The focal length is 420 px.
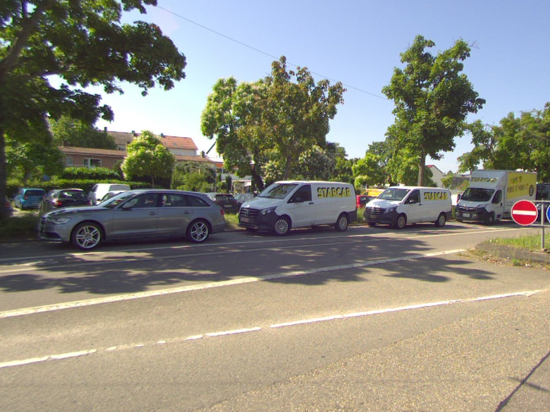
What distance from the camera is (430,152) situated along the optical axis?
25.0 meters

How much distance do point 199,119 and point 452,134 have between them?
27607 mm

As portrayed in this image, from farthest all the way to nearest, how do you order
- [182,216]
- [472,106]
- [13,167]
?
[13,167] → [472,106] → [182,216]

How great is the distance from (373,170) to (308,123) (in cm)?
4156

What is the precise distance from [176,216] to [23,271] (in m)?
4.65

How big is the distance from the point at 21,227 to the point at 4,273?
5.18 m

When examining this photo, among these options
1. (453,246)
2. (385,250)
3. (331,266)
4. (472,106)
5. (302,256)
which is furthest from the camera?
(472,106)

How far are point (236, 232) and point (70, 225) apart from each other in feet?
17.5

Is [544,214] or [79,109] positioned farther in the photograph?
[79,109]

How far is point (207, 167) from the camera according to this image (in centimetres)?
7327

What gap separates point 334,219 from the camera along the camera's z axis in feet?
53.5

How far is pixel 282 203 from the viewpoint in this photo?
14.4m

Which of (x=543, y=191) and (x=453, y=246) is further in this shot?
(x=543, y=191)

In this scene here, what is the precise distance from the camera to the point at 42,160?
3349 centimetres

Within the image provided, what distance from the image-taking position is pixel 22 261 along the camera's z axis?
8.57m

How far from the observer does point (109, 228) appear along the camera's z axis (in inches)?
427

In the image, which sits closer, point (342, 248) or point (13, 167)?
point (342, 248)

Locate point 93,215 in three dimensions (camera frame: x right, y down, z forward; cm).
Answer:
(-443, 21, 1059)

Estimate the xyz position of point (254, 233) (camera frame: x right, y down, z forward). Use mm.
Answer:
(-670, 892, 14310)

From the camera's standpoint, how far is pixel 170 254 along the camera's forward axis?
373 inches

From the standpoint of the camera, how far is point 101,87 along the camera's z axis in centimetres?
1715

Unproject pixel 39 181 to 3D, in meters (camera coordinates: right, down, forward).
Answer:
(-20.92, -2.15, 38.75)

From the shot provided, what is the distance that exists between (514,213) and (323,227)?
8150 mm
